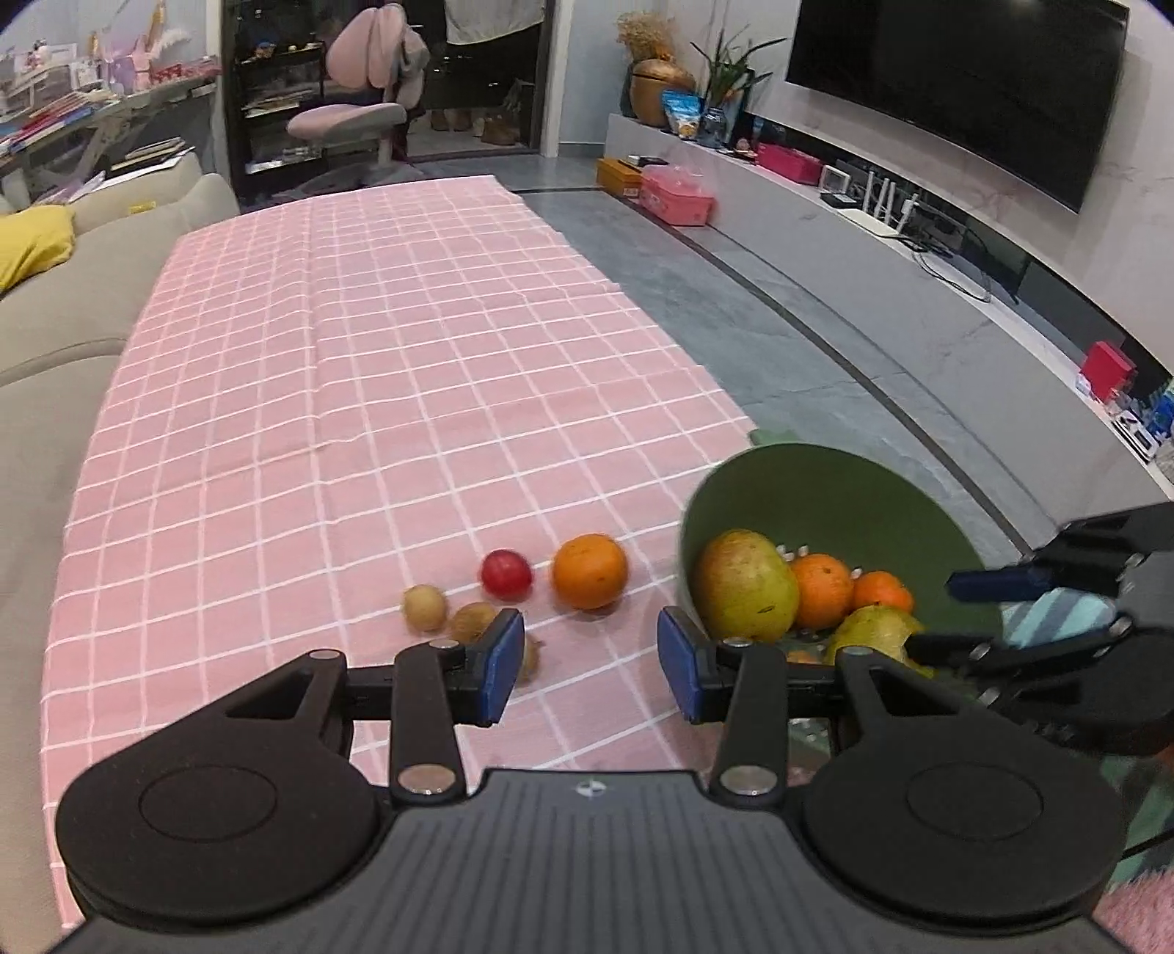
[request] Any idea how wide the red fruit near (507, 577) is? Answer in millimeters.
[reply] 31 mm
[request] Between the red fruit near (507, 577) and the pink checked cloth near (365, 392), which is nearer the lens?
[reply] The red fruit
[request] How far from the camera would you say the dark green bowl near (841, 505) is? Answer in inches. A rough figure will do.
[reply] 13 in
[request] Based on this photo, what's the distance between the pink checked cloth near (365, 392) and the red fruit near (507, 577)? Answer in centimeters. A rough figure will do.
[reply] 23 cm
